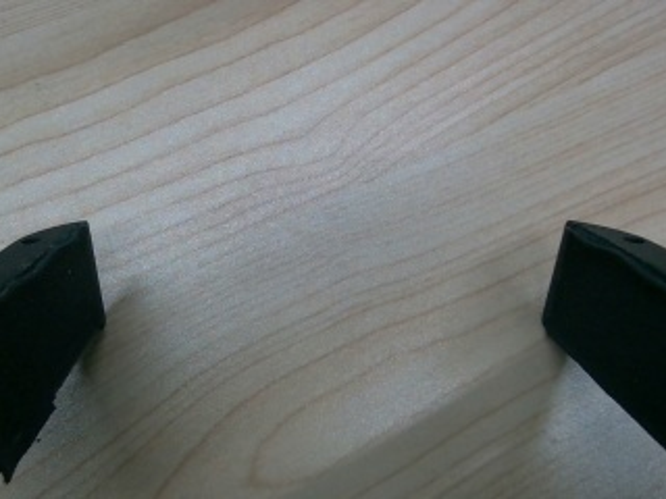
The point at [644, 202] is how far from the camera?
About 121 mm
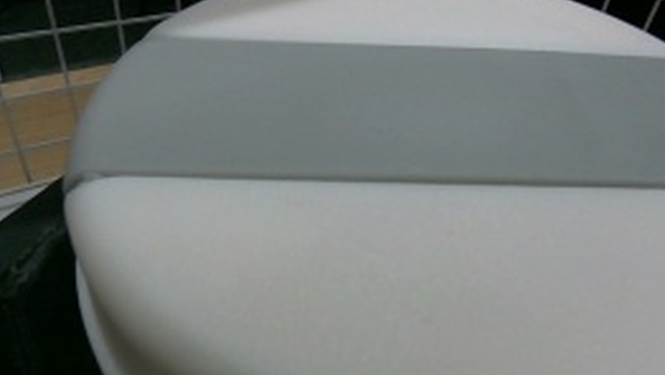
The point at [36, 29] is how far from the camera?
About 1737 mm
